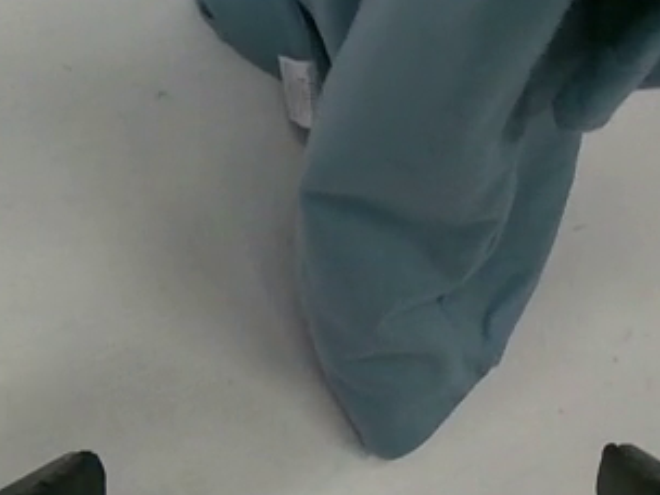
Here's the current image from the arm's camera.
closer: the spot at (428, 381) or the spot at (652, 417):
the spot at (428, 381)
the spot at (296, 161) depth estimate:
33.9 centimetres
depth of the spot at (127, 391):
28.1 centimetres
nearest to cam (the spot at (552, 331)|the spot at (196, 320)):
the spot at (196, 320)
the spot at (352, 461) distance to camera:
31.0 centimetres
d(the spot at (428, 381), the spot at (652, 417)):
15.9 centimetres
